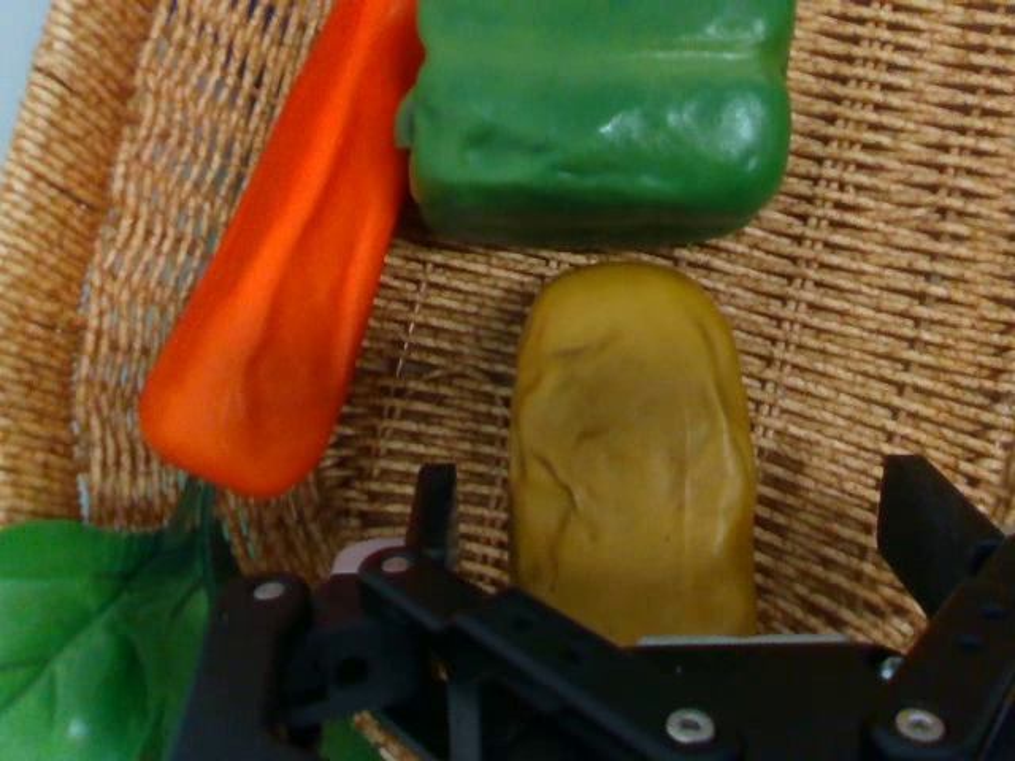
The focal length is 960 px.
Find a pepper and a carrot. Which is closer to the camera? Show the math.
Pepper: pixel (597, 110), depth: about 18.9 cm
Carrot: pixel (276, 302), depth: about 21.0 cm
Compare the depths: 18.9 < 21.0
Closer to the camera: pepper
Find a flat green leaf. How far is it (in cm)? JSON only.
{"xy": [80, 633], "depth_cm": 18.8}
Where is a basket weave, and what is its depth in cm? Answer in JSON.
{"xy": [888, 284], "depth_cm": 23.0}
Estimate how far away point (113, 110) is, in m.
0.220
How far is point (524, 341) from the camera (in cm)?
19.9
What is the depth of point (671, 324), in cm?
18.8
